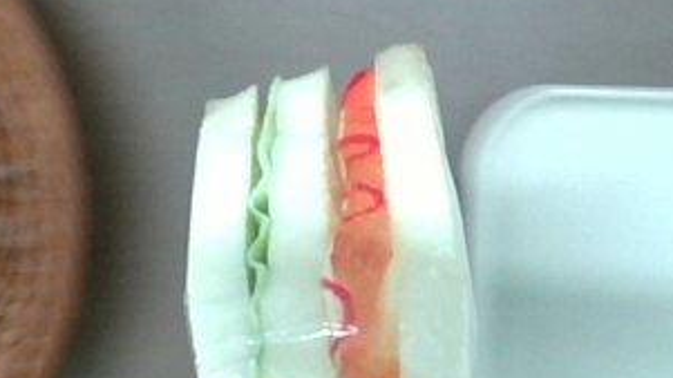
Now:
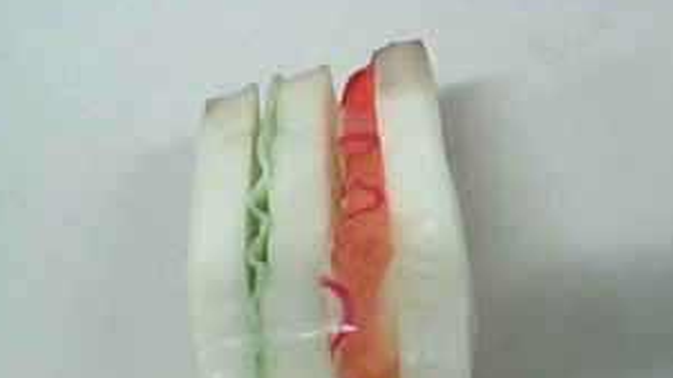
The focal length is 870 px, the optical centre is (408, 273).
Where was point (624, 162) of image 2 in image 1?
out of view
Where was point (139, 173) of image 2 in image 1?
out of view
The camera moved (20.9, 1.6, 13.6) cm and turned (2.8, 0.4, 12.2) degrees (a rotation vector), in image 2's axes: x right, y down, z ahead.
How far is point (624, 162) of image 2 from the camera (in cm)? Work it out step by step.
Same point in image 1: out of view, so can't triangulate
Estimated depth ≈ 21.5 cm
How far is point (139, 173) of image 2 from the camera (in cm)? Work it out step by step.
Same point in image 1: out of view, so can't triangulate
Estimated depth ≈ 22.2 cm
